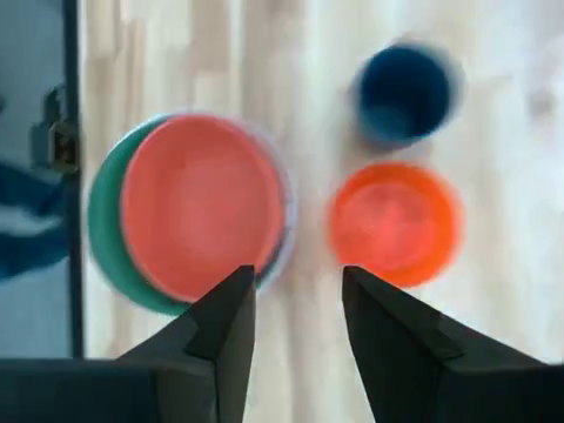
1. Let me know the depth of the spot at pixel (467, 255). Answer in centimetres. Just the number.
39.5
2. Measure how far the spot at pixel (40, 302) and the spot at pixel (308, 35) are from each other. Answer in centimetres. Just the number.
141.5
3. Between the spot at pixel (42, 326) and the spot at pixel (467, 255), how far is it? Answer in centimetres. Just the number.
147.8
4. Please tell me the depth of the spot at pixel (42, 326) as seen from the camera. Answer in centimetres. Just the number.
134.5
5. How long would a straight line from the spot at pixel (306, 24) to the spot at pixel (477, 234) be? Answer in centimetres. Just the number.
29.0
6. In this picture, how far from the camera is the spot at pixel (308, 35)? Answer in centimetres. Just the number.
42.5
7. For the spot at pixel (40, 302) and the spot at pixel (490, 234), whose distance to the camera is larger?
spot at pixel (40, 302)
